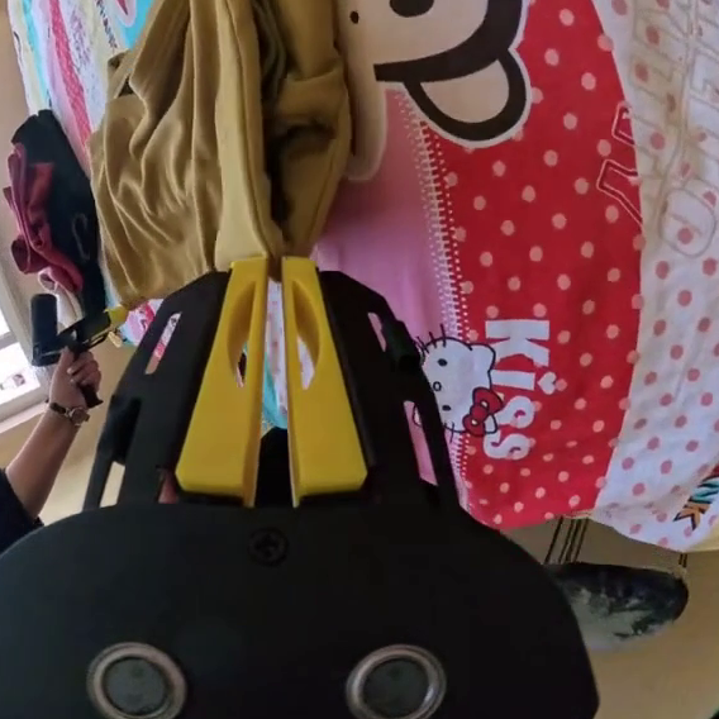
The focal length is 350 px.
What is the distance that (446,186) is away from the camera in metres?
0.16

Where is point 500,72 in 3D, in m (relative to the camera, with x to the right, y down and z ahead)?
(0.071, -0.117, 0.118)

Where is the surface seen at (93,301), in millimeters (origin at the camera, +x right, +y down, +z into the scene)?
(-656, -116, 702)

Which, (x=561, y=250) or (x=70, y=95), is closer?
(x=561, y=250)

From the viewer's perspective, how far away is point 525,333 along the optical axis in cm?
17.8

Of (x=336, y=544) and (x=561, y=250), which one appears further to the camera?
(x=561, y=250)

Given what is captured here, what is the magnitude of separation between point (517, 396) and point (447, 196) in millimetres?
115

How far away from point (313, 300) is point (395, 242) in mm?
113

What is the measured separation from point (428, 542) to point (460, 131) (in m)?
0.16

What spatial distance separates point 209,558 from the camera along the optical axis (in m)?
0.05

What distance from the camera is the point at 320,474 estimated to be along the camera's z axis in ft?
0.22

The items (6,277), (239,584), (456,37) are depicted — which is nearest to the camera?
(239,584)

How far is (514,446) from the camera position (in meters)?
0.21

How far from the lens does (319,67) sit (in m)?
0.14

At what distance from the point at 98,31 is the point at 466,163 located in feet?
1.59

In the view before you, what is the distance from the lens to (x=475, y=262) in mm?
174

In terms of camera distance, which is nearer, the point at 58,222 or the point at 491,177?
the point at 491,177

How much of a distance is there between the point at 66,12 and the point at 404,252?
635 mm

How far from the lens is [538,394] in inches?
7.45

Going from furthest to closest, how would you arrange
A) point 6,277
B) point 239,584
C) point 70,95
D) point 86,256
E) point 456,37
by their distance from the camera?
1. point 6,277
2. point 86,256
3. point 70,95
4. point 456,37
5. point 239,584

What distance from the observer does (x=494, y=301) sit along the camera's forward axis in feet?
0.59

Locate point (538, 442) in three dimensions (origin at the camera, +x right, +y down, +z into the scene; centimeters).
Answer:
(10.8, 5.2, 20.4)

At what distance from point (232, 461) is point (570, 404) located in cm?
18.3
